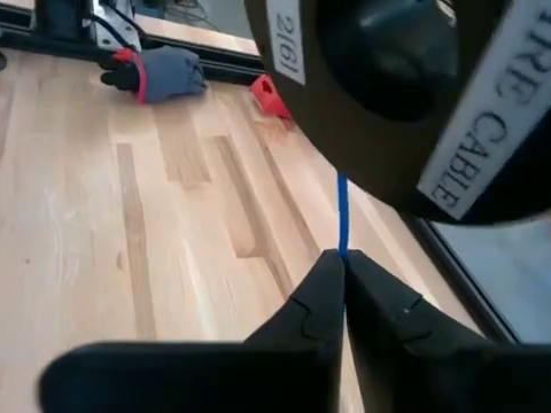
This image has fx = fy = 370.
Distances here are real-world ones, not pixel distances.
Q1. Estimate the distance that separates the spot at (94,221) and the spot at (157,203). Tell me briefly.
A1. ~0.056 metres

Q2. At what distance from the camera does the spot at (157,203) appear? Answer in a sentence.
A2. It's about 0.354 metres away.

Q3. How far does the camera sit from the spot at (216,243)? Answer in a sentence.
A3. I'd say 0.342 metres.

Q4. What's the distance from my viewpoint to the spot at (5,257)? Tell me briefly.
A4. Depth: 0.276 metres.

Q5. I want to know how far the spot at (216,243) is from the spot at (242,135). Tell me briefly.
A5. approx 0.183 metres

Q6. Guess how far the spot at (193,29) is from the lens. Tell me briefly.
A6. 0.640 metres or so.

